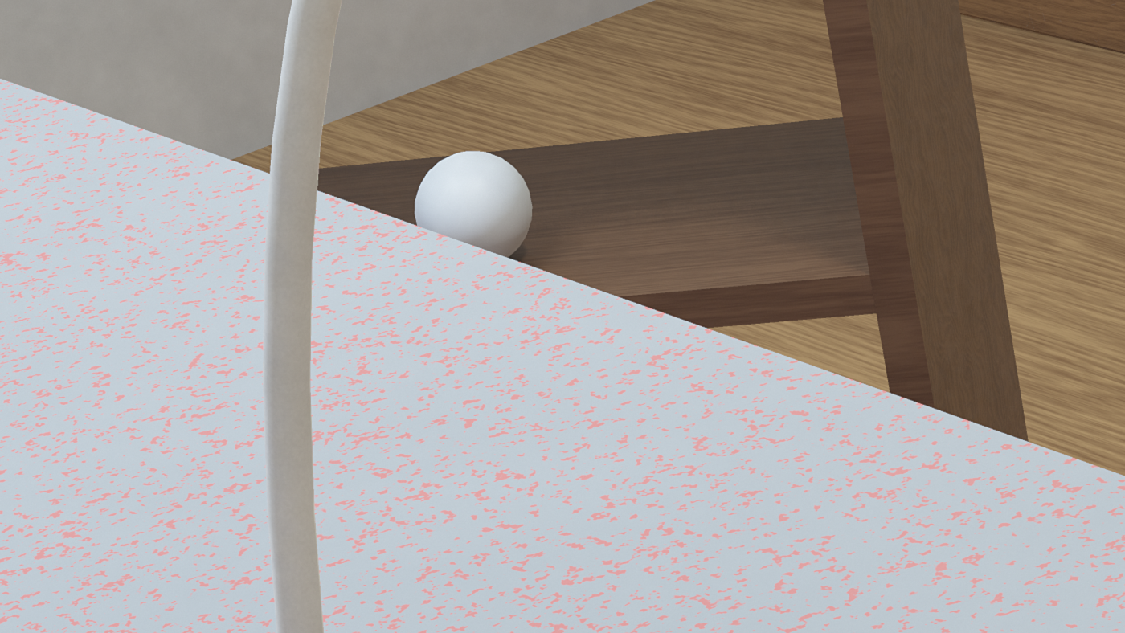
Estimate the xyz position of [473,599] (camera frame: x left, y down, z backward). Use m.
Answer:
(0.021, 0.067, -1.070)

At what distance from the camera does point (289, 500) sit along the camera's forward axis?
767mm

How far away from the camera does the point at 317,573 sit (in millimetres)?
775

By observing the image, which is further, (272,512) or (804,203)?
(804,203)

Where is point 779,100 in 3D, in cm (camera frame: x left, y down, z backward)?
(-18.4, -18.3, -380.0)

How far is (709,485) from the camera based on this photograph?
110.6cm

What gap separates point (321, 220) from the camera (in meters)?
1.34

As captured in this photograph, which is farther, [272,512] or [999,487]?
[999,487]

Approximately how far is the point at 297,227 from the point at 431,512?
0.37 metres

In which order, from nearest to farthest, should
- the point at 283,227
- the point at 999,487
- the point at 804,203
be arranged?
1. the point at 283,227
2. the point at 999,487
3. the point at 804,203

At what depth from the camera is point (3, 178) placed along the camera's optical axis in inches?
56.19

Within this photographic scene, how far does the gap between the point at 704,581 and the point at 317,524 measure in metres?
0.12

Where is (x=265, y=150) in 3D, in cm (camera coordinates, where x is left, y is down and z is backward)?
(25.9, -14.5, -392.5)

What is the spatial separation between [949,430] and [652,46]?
2.90m

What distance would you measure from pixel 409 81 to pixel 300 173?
128.11 inches

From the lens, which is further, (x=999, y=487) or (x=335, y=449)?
(x=335, y=449)

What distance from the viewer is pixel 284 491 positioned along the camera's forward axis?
2.517 ft

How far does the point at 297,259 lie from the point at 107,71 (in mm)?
3107

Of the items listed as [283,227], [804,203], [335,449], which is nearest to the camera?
[283,227]

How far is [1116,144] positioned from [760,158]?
1637 millimetres

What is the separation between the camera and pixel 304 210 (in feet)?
2.47

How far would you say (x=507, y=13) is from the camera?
13.243 feet

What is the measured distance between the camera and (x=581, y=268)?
1872 mm
